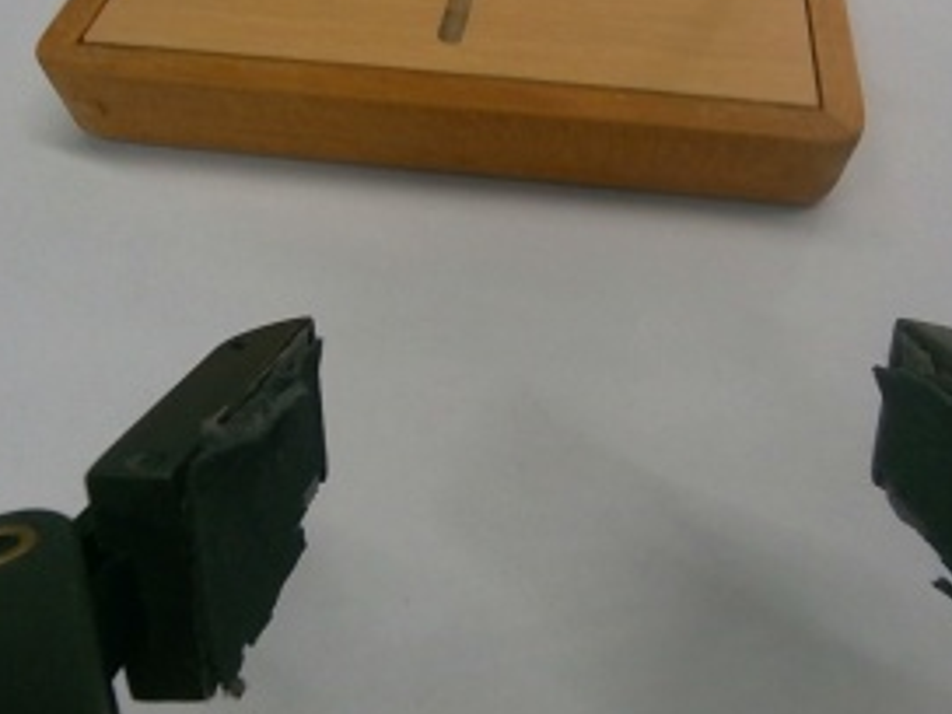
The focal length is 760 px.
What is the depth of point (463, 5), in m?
0.17
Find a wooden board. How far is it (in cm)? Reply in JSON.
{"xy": [645, 68], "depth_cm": 16.1}
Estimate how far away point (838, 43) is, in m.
0.17
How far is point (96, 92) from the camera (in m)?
0.16
